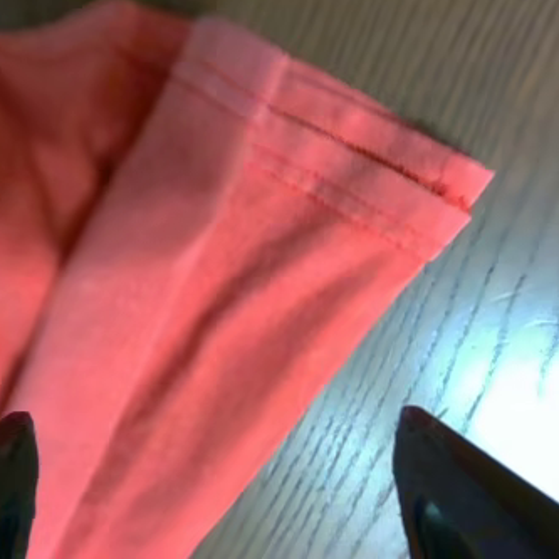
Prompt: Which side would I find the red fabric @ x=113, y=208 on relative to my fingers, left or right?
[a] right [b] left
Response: b

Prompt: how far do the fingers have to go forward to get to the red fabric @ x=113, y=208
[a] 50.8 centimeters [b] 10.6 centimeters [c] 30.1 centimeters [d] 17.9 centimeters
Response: b

